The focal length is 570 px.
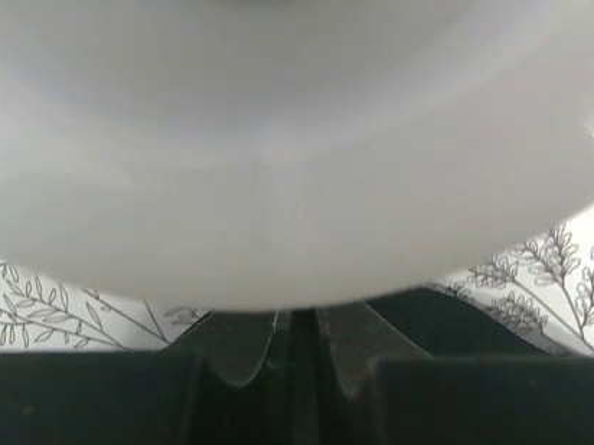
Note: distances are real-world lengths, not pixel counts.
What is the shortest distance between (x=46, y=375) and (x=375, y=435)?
27 millimetres

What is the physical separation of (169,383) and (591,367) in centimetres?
2.8

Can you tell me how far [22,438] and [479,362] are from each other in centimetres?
2.7

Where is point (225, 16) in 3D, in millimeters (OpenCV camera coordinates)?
(-17, -49, 133)

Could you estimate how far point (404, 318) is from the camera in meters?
0.151

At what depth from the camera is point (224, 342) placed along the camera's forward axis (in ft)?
0.285

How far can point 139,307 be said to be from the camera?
0.164m

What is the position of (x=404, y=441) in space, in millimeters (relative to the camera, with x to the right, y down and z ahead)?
(8, 16, 42)

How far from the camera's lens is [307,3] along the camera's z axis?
13.0cm

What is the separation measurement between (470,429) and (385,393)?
0.010 metres

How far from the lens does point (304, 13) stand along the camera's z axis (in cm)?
13.1

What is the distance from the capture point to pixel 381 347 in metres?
0.085

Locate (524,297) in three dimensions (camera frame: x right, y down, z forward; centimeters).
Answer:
(6.1, 2.0, 15.2)

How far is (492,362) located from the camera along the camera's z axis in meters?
0.034

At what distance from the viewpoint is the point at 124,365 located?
0.036 meters

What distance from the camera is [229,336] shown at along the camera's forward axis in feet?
0.298
